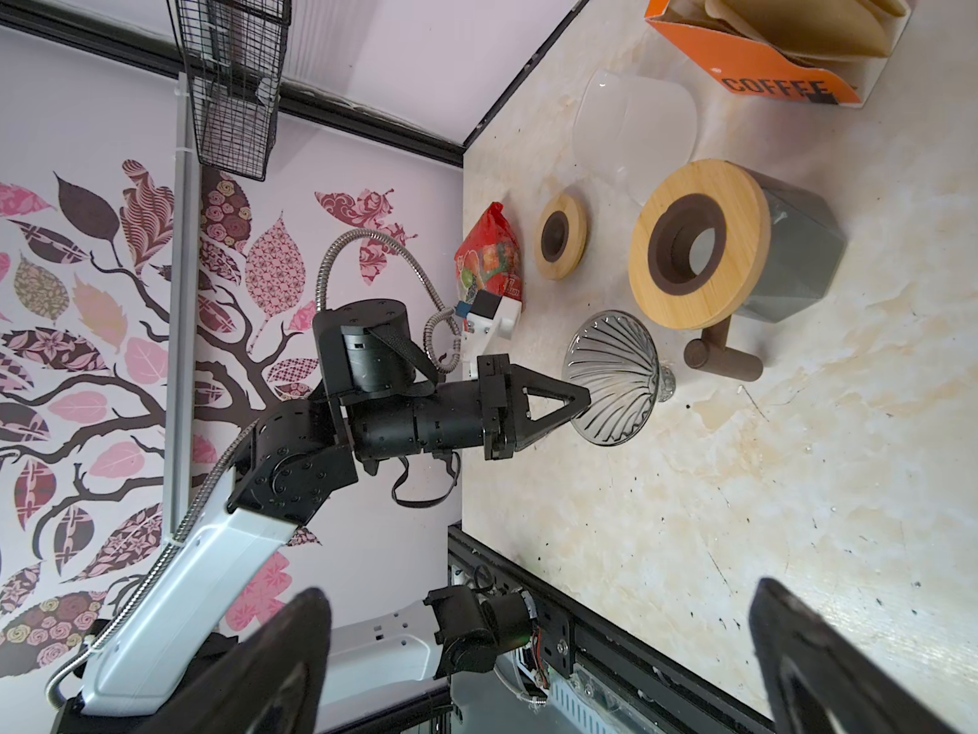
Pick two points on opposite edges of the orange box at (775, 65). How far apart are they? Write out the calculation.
Actual span ≈ 14.5 cm
Edge pixels: (663, 35), (870, 91)
Span in the image = √((870 − 663)² + (91 − 35)²) = 214 px
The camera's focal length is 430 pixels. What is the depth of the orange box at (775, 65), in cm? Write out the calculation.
Depth = focal length × actual span ÷ span in the image = 430 × 14.5 ÷ 214 = 29.1 cm
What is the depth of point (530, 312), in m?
0.636
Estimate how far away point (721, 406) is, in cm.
36.8
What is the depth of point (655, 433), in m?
0.427
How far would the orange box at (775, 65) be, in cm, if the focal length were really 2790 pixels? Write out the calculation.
Depth = focal length × actual span ÷ span in the image = 2790 × 14.5 ÷ 214 = 189.0 cm
